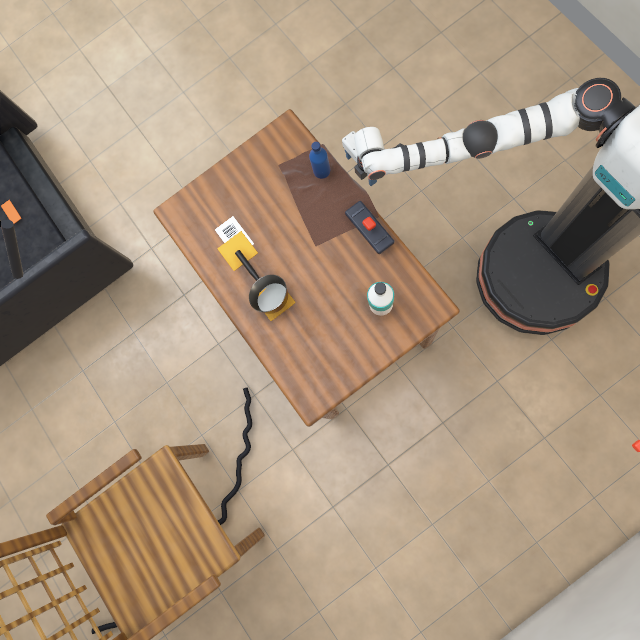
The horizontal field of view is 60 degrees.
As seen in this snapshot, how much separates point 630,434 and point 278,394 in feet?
4.934

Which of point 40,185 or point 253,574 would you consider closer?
point 253,574

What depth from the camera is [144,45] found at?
297.1 cm

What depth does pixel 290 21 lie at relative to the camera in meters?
2.894

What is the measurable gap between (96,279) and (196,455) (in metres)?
0.926

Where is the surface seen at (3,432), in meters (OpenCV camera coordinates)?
(-1.505, 0.535, 2.647)

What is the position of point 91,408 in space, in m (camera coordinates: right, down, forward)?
(-1.075, 0.416, 2.618)

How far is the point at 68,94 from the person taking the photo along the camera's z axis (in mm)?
2968

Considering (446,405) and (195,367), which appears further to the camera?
(195,367)

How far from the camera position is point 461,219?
258.3cm

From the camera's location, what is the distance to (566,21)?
271.1cm

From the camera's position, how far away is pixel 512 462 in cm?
235.4

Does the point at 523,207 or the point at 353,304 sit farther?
the point at 523,207

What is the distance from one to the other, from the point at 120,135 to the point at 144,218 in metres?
0.488

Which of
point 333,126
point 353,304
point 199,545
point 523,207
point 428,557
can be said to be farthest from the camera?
point 333,126

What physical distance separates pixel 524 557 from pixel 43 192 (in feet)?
8.881

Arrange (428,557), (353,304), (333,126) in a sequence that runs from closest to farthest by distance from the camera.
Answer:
(353,304) < (428,557) < (333,126)

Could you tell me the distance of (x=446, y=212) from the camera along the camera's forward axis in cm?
259.8

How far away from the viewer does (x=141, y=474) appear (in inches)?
81.33

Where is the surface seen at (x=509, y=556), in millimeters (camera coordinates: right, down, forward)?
(778, 972, 2286)

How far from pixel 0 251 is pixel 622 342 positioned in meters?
2.824

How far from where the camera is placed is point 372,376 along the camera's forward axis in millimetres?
1778

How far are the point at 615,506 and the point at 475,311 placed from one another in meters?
0.975
